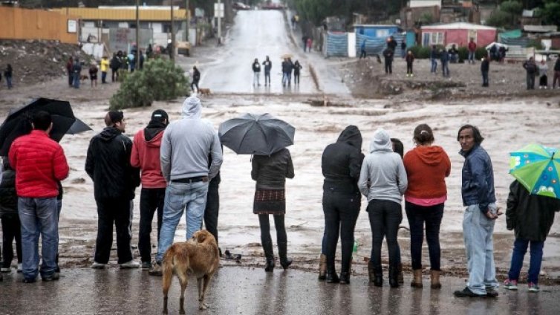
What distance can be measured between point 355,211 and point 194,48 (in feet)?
221

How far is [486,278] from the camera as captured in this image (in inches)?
385

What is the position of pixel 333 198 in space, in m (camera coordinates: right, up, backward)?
(0.56, -0.44, -10.29)

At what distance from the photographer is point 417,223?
396 inches

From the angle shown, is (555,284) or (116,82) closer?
(555,284)

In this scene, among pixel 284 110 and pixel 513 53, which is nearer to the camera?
pixel 284 110

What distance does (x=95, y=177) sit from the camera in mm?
10562

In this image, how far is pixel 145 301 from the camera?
30.0 feet

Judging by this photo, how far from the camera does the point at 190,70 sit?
188ft

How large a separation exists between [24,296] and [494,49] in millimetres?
49379

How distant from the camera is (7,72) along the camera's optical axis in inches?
1875

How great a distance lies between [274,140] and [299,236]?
4.19m

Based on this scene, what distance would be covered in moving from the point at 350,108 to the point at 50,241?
25242 mm

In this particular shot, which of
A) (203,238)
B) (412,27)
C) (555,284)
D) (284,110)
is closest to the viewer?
(203,238)

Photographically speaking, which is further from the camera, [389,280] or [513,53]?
[513,53]

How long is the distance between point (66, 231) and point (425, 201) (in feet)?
22.7

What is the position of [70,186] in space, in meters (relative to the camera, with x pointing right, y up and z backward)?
(-4.33, -0.61, -20.08)

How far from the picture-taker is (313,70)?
5800 cm

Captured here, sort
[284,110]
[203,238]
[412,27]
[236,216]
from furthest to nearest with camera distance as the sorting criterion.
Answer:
1. [412,27]
2. [284,110]
3. [236,216]
4. [203,238]

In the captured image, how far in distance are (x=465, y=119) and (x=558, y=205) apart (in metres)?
20.0

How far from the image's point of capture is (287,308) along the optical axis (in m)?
9.05

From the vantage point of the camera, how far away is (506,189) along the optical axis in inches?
778

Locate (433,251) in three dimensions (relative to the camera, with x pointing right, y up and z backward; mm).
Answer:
(1594, -977, -10102)
